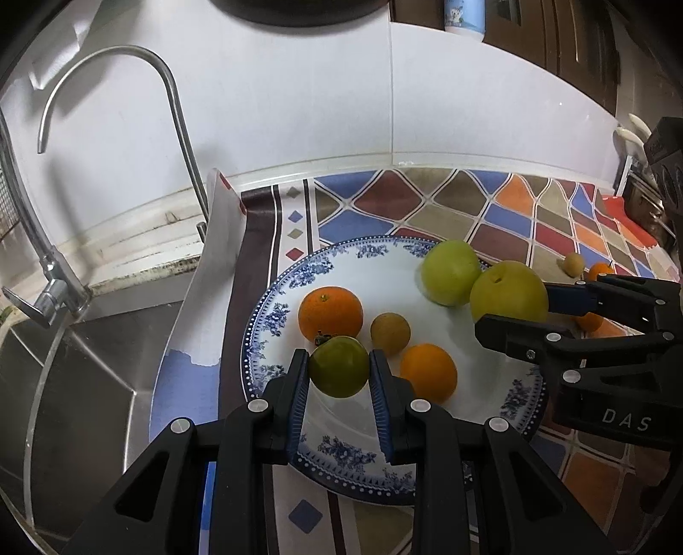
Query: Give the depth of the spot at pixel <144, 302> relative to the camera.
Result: 25.3 centimeters
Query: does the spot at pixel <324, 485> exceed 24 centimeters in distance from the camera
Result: no
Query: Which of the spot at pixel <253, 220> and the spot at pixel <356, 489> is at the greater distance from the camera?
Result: the spot at pixel <253, 220>
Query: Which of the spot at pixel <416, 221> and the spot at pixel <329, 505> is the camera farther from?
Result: the spot at pixel <416, 221>
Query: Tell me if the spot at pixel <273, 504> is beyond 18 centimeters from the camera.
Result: no
